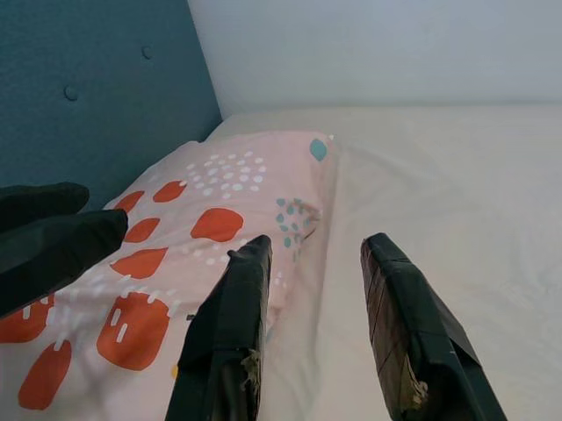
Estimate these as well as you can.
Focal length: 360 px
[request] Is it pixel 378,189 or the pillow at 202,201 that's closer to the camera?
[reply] the pillow at 202,201
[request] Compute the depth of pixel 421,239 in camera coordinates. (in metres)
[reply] 0.521m
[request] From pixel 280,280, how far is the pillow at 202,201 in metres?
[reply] 0.141m
